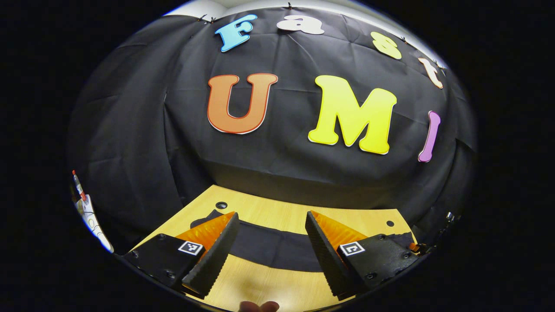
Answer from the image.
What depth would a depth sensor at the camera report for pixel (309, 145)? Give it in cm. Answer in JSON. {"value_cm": 49.9}
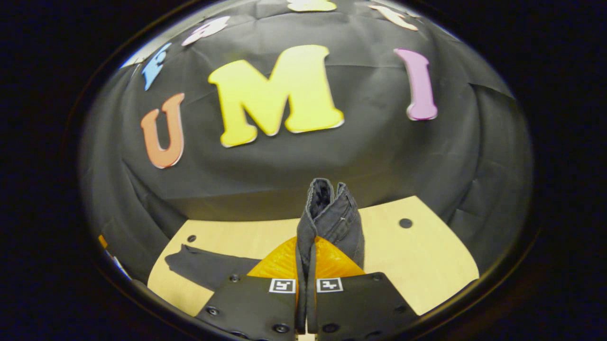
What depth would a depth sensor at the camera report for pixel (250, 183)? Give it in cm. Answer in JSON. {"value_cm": 45.8}
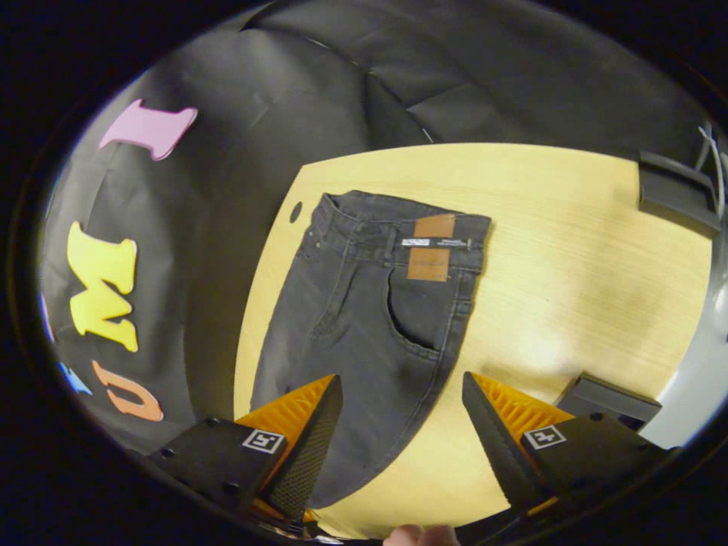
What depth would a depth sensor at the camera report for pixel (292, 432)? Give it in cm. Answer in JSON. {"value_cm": 7.6}
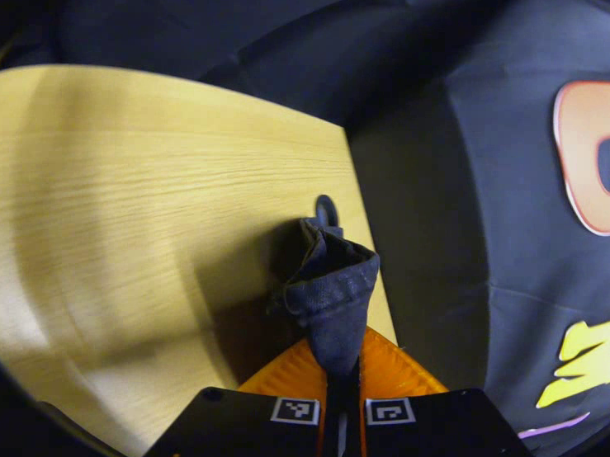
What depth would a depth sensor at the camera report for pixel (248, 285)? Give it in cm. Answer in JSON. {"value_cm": 18.6}
